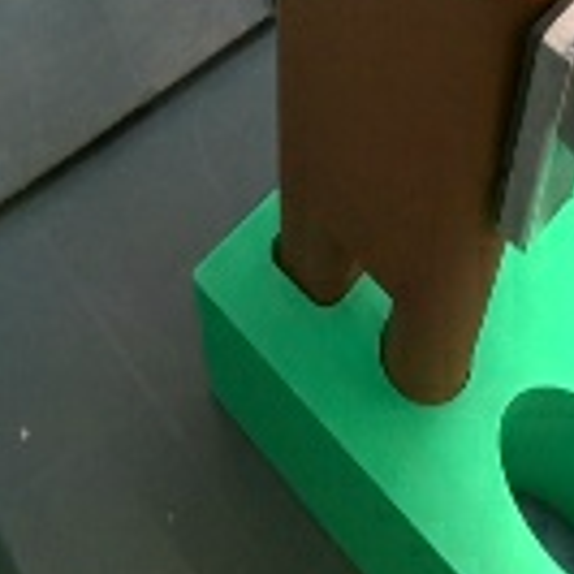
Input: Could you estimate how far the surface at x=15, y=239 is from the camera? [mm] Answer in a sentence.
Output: Measured from the camera, the surface at x=15, y=239 is 276 millimeters away.
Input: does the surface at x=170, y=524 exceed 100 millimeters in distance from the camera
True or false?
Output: true
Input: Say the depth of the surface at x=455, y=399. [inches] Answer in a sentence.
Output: The estimated depth of the surface at x=455, y=399 from the camera is 7.1 inches.
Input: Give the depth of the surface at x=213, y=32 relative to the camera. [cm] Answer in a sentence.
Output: Along the camera's viewing axis, the surface at x=213, y=32 is 31.7 centimeters out.
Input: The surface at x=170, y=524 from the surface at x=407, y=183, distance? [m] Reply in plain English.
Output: Straight-line distance, the surface at x=170, y=524 to the surface at x=407, y=183: 0.122 meters.
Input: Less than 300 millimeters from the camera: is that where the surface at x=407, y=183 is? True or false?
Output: true
